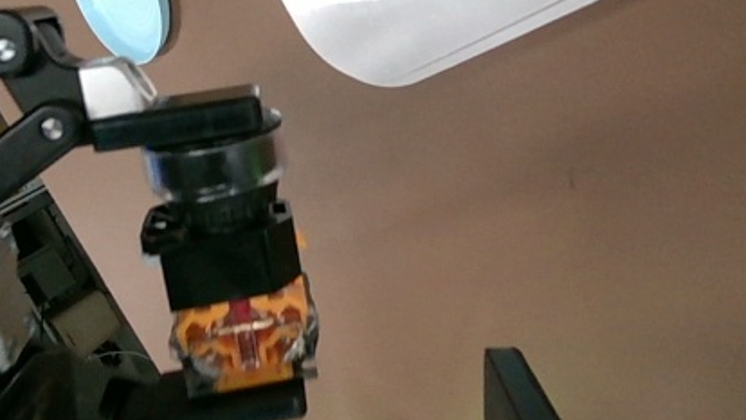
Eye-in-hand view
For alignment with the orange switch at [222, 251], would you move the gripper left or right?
left
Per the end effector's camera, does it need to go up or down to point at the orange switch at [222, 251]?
up
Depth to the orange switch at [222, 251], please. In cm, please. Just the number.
16.3
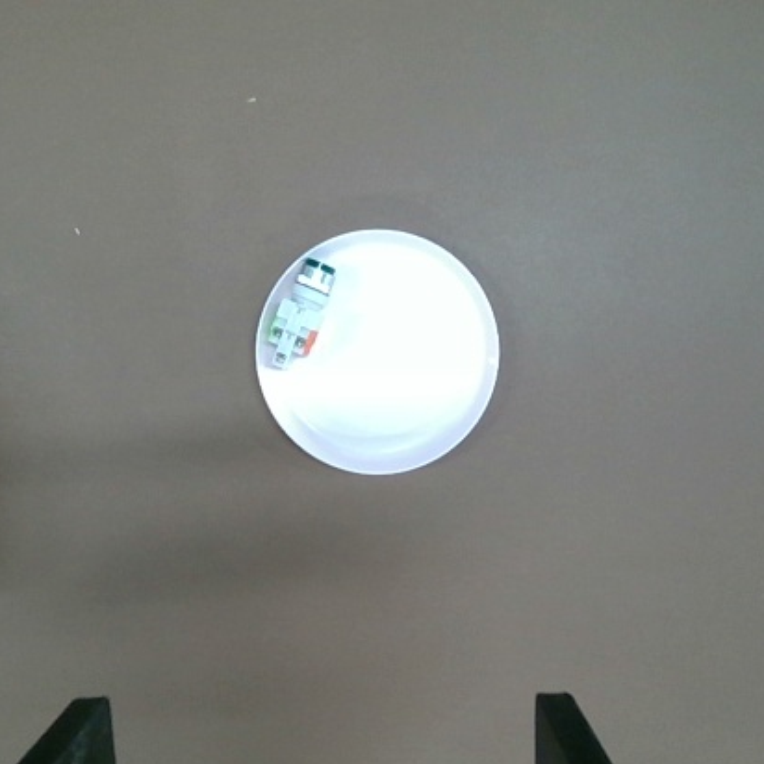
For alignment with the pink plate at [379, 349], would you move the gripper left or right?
right
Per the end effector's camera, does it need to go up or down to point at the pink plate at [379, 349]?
up
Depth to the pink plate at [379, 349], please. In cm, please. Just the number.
56.0
